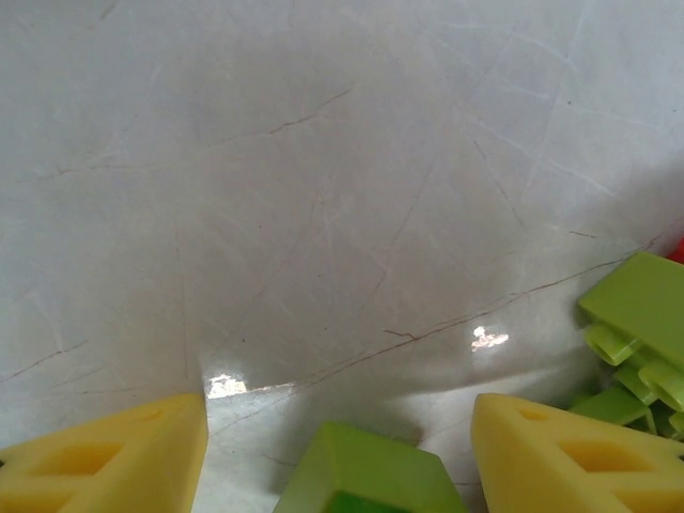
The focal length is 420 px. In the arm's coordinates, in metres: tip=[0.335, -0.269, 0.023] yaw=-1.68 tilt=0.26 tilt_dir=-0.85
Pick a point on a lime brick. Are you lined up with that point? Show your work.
Lime brick: pixel (358, 476)
Going straight down, the gripper lands at: (339, 416)
Gap right in the picture ≈ 0.001 m
Gap up in the picture ≈ -0.003 m
Picture right, in the arm's axes = (cos(yaw), sin(yaw)) = (cos(-1.68), sin(-1.68)) = (-0.109, -0.994)
Picture up, in the arm's axes = (-sin(yaw), cos(yaw)) = (0.994, -0.109)
Move = gap right × picture right + gap up × picture up = 0.001 × (-0.109, -0.994) + (-0.003) × (0.994, -0.109) = (-0.003, -0.001) m
Target = tip + move = (0.335, -0.269) + (-0.003, -0.001) = (0.332, -0.270) m
Length of the move = √((-0.003)² + (-0.001)²) = 0.003 m
Lined up (within 0.02 m)? 0.003 < 0.02, so yes
